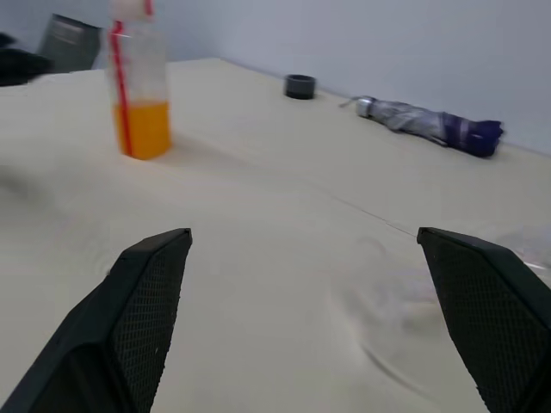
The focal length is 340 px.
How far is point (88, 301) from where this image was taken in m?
0.062

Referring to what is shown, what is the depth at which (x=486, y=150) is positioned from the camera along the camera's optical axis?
51.1 centimetres

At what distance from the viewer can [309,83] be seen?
0.681 m

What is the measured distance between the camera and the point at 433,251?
0.095 meters

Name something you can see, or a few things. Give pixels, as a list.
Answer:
- cream worktop (257, 257)

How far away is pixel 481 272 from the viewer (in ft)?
0.239

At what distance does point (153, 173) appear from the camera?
14.85 inches

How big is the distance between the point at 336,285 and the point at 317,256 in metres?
0.033

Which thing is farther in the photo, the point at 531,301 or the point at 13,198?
the point at 13,198

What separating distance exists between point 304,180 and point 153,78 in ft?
0.668

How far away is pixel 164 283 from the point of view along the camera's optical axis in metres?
0.079

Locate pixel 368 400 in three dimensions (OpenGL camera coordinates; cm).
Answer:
(5.3, -10.7, -18.5)

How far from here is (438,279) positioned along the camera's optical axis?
0.304ft

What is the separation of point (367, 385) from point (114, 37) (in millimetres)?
371

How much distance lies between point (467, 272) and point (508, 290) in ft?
0.044

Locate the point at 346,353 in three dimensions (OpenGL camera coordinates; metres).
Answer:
(0.046, -0.091, -0.210)

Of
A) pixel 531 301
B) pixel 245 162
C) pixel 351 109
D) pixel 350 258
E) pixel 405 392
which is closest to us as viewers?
pixel 531 301

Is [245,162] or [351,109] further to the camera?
[351,109]
